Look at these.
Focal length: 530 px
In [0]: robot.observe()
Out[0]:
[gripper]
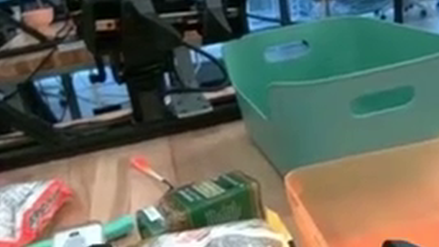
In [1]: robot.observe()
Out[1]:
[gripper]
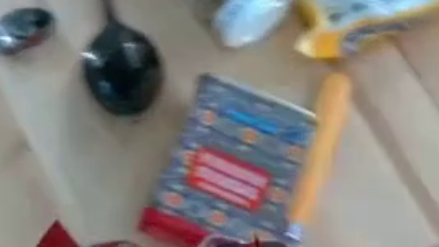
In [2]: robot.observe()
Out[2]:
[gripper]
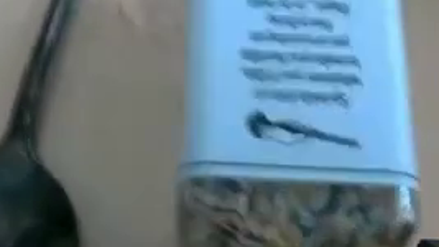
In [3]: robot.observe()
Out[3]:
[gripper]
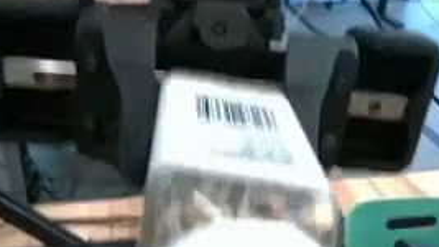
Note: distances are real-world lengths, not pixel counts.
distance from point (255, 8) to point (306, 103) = 3 inches
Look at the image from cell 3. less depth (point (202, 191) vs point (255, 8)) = Point (202, 191)
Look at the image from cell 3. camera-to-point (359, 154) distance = 9 inches
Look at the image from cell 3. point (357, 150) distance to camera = 9 inches
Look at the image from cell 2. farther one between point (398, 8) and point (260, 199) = Point (398, 8)
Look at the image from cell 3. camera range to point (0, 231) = 27 inches
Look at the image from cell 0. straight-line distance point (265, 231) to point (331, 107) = 5 inches
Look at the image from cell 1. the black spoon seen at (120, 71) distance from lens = 11 inches
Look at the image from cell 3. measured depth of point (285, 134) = 5 inches
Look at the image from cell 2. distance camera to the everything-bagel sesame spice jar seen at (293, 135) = 4 inches
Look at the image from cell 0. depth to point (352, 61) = 27 inches
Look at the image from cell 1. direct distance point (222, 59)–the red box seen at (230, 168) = 4 inches
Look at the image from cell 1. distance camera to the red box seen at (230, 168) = 10 inches
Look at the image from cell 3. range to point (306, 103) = 7 inches
